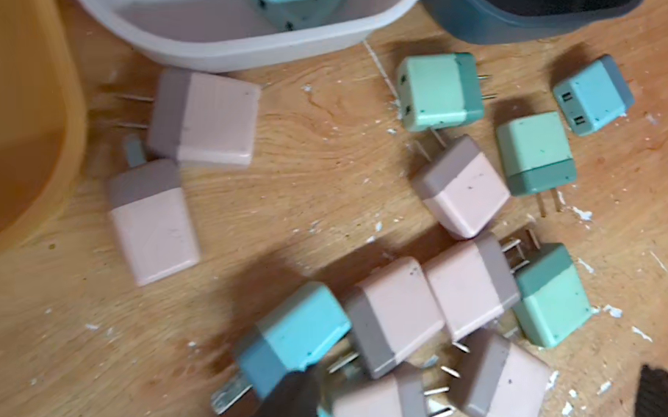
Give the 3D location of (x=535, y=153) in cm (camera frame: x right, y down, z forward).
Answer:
(12.5, -3.0, 29.0)

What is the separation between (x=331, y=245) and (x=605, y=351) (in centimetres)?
19.5

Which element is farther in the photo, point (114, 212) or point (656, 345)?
point (656, 345)

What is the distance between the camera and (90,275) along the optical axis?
0.893ft

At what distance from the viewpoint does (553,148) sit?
0.960ft

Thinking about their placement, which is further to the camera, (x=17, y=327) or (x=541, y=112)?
(x=541, y=112)

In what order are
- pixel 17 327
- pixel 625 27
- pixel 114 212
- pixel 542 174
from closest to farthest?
pixel 114 212 < pixel 17 327 < pixel 542 174 < pixel 625 27

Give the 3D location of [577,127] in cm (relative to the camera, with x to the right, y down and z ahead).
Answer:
(17.0, -5.1, 31.5)

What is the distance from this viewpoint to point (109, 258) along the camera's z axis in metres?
0.274

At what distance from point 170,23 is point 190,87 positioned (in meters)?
0.048

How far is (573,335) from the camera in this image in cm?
31.2

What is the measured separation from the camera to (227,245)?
282 millimetres

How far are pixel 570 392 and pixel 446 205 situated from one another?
14.3cm

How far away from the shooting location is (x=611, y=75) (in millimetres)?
305

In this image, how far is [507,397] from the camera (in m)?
0.272

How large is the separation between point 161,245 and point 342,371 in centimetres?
11.1

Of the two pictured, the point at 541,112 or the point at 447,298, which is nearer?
the point at 447,298

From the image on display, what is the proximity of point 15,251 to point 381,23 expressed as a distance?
18.6 cm

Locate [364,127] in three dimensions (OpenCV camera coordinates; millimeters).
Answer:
(19, -46, 299)

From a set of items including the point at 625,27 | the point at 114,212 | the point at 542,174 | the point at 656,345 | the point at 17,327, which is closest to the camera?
the point at 114,212

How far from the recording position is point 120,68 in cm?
28.0

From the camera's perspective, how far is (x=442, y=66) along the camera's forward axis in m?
0.283

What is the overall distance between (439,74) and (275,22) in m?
0.097
